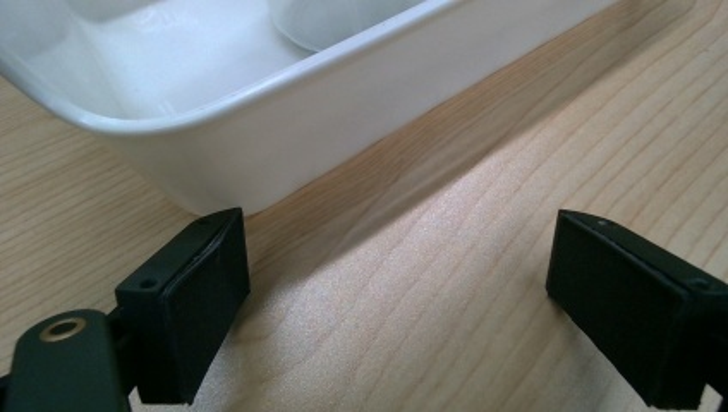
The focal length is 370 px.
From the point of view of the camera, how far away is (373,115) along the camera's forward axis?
0.315 ft

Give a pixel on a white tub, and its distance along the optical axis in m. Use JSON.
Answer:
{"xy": [284, 138], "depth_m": 0.079}

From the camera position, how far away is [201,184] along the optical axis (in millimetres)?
82

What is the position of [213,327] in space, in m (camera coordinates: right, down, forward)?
(-0.031, 0.024, 0.075)

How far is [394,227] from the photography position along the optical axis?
0.373ft

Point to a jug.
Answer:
(335, 21)

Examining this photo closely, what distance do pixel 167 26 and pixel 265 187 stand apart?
113 mm

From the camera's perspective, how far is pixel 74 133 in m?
0.132

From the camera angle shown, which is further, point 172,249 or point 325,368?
point 325,368

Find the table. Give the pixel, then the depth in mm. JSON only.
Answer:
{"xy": [481, 258], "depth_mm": 109}

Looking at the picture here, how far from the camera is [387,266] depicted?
0.108m

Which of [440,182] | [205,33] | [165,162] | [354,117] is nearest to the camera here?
[165,162]

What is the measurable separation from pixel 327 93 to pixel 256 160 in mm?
21

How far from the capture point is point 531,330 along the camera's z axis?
0.099m

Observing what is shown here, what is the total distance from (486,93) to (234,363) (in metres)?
0.122

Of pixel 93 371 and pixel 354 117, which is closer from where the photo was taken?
pixel 93 371

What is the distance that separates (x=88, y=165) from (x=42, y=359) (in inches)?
3.76

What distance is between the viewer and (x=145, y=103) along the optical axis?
0.438ft

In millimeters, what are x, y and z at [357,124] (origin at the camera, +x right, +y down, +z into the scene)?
(-2, -21, 95)

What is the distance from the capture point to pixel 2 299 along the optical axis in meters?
0.105
